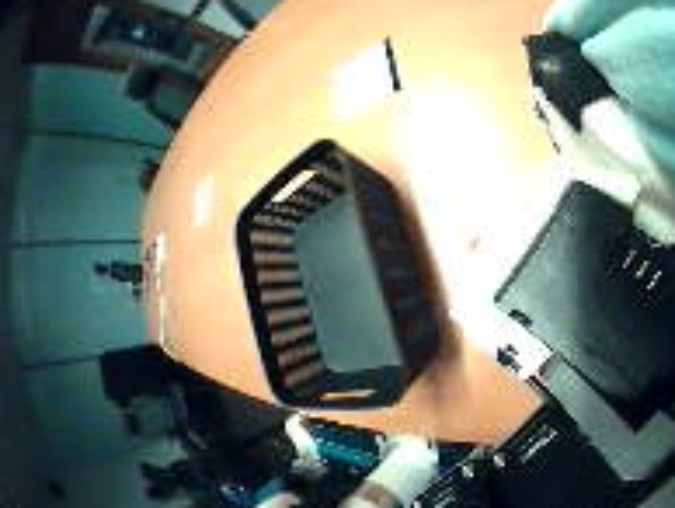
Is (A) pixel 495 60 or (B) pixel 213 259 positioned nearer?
(A) pixel 495 60

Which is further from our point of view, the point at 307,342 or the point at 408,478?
the point at 307,342

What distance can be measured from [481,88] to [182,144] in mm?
1628

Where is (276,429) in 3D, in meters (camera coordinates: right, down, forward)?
(-0.403, 0.992, 1.337)

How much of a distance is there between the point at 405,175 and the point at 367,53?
1.060ft

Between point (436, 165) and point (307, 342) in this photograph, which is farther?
point (307, 342)

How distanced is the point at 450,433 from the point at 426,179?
42.8cm

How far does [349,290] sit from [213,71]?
1.646 metres

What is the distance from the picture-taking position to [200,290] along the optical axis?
104.8 centimetres

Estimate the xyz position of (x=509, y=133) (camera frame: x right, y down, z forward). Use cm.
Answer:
(23.5, -18.1, 30.2)

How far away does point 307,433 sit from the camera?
1217 mm

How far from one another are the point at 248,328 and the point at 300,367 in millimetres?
333

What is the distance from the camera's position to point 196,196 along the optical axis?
43.79 inches

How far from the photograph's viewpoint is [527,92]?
0.282 m

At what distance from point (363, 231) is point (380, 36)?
48.7cm

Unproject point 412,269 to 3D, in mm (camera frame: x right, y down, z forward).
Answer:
(108, 22, 369)

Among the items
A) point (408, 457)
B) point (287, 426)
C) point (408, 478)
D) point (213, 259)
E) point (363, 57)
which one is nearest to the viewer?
point (408, 478)

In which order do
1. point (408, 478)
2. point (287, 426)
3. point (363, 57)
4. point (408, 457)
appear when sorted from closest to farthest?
point (408, 478)
point (408, 457)
point (363, 57)
point (287, 426)

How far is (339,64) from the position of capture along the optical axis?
0.553 meters

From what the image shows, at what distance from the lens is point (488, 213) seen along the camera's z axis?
0.323 m

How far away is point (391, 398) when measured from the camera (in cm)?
27.7

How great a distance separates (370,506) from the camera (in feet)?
0.971

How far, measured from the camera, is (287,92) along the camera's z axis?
0.688 metres
